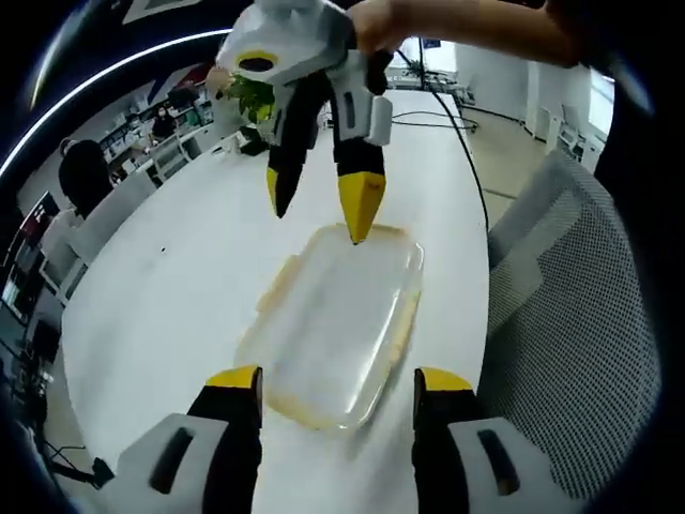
Report the depth value at the spot at x=448, y=180. Reply in plain English. The camera sees the spot at x=448, y=180 at a depth of 15.1 inches.
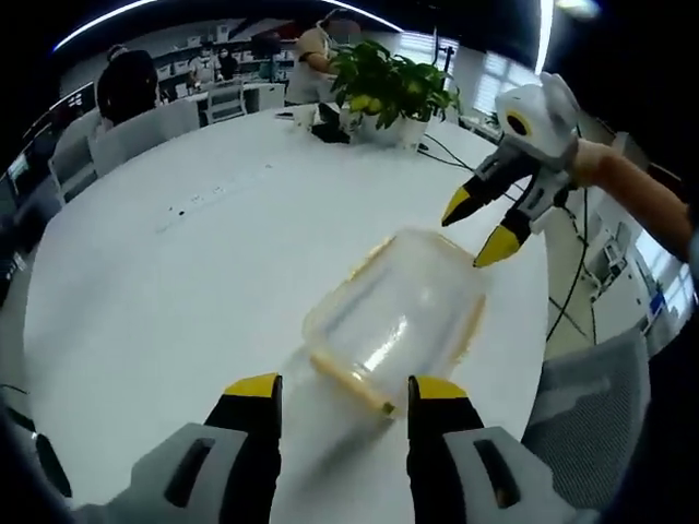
Report the depth value at the spot at x=346, y=199. Reply in plain English. The camera sees the spot at x=346, y=199 at a depth of 15.0 inches.
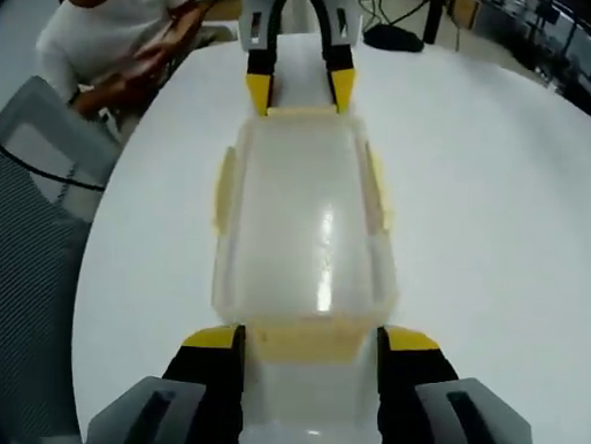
Report the depth value at the spot at x=362, y=427. Reply in plain English. The camera sees the spot at x=362, y=427 at a depth of 3.9 inches.
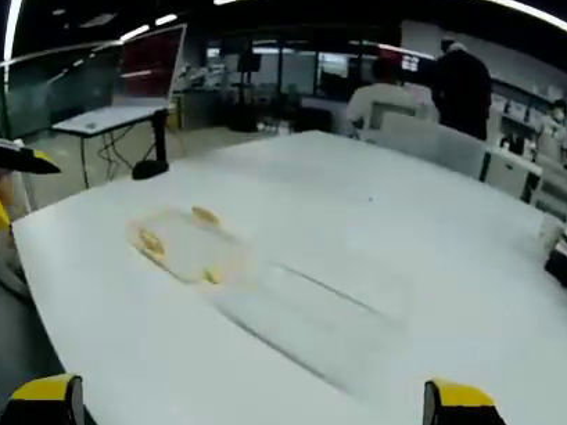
Report the depth value at the spot at x=64, y=74. Reply in plain English. The camera sees the spot at x=64, y=74 at a depth of 146.5 inches.
